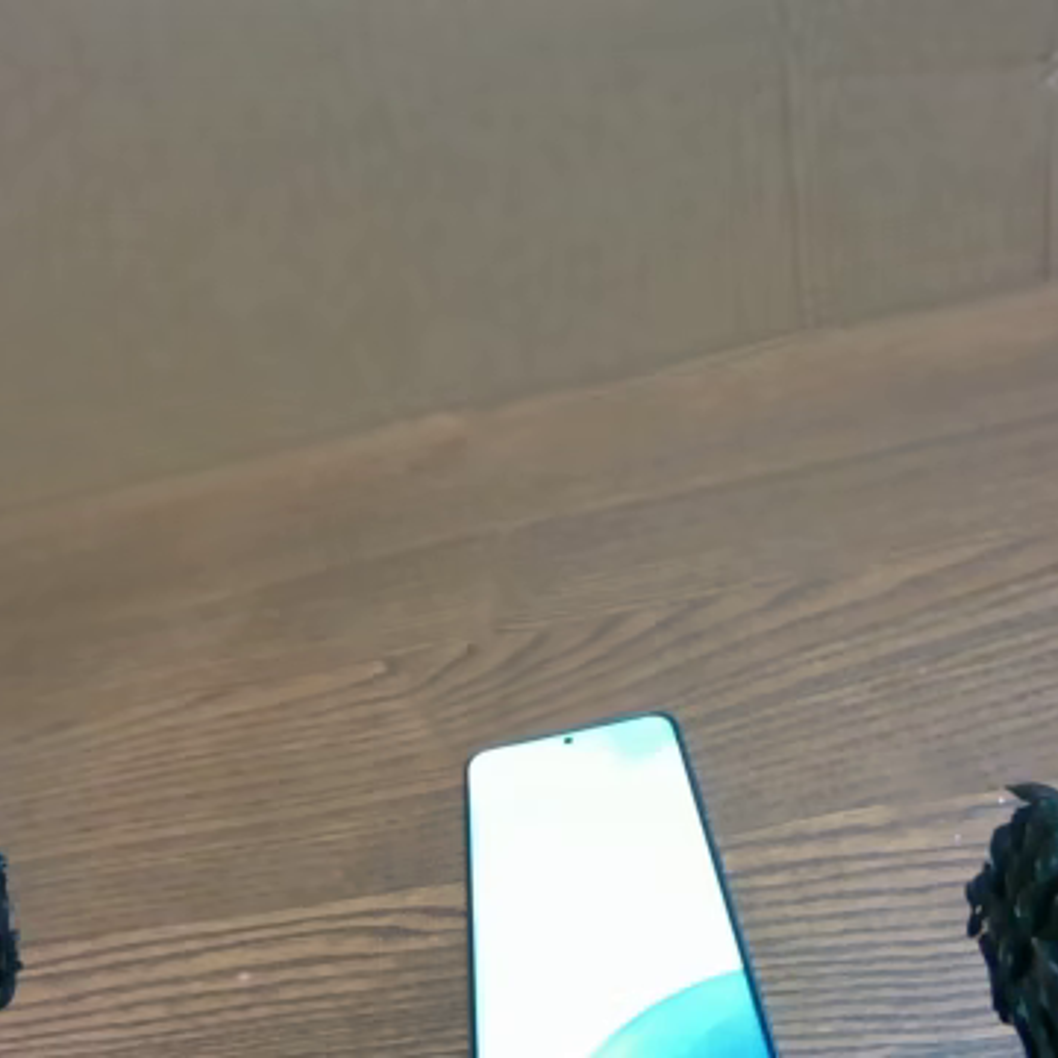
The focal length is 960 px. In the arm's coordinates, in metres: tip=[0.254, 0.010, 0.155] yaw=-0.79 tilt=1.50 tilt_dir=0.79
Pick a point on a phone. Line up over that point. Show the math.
Phone: at (615, 974)
Where the gripper would land: below the image
Error right in the image ≈ 0.005 m
Error up in the image ≈ 0.094 m
Image right, in the arm's axes = (cos(yaw), sin(yaw)) = (cos(-0.79), sin(-0.79)) = (0.704, -0.710)
Image up, in the arm's axes = (-sin(yaw), cos(yaw)) = (0.710, 0.704)
Move = error right · image right + error up · image up = 0.005 · (0.704, -0.710) + 0.094 · (0.710, 0.704) = (0.070, 0.063) m
Target = tip + move = (0.254, 0.010) + (0.070, 0.063) = (0.324, 0.073) m
Distance to move = √(0.070² + 0.063²) = 0.094 m
Lined up already (within 0.02 m)? 0.094 ≥ 0.02, so no
